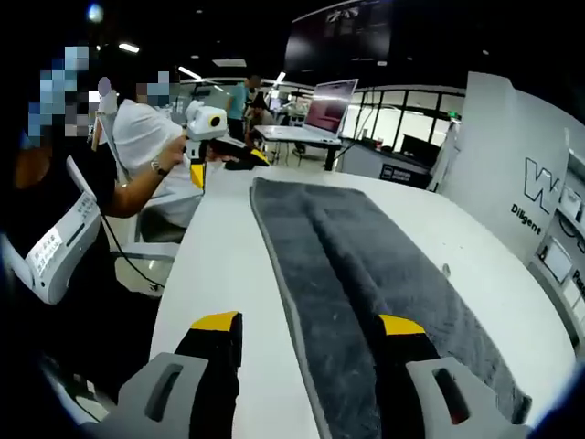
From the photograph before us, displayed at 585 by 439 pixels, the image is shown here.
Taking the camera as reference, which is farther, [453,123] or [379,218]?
[453,123]

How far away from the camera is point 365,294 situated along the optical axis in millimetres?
231

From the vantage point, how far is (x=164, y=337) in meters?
0.13

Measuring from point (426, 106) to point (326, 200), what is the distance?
416.4 centimetres

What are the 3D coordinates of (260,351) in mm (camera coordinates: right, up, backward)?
(-39, -117, -153)

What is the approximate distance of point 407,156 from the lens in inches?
103.22

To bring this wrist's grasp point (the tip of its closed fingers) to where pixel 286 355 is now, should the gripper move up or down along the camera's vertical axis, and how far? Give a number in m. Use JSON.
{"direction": "down", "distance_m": 0.065}

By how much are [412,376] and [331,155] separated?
85.8 centimetres

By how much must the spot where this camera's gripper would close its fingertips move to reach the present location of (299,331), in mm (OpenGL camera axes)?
(-15, -49, -48)

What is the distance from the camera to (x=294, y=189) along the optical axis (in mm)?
483

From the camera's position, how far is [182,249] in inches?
9.63

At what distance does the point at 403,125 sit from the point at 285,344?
4.72 meters

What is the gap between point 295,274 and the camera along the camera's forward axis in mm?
243

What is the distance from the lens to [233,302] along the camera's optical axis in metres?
0.20

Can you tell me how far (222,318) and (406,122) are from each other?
472.6 centimetres

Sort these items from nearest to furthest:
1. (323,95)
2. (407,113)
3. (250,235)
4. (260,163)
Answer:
(250,235), (260,163), (323,95), (407,113)

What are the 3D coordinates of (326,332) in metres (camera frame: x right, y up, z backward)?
(0.025, -0.108, -0.178)

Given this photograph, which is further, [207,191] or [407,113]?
[407,113]

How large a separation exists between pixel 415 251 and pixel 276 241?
0.28 meters

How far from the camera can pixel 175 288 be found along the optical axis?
7.39 inches

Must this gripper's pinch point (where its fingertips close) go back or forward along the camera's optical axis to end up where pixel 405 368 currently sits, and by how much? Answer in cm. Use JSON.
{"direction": "back", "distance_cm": 7.3}

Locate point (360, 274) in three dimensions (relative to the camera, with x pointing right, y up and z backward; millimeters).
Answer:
(82, -66, -260)

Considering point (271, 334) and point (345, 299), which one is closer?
point (271, 334)

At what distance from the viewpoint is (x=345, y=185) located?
24.36 inches

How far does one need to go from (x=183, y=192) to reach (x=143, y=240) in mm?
276

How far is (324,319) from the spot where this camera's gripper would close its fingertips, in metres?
0.08

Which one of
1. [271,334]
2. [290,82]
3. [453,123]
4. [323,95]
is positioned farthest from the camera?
[290,82]
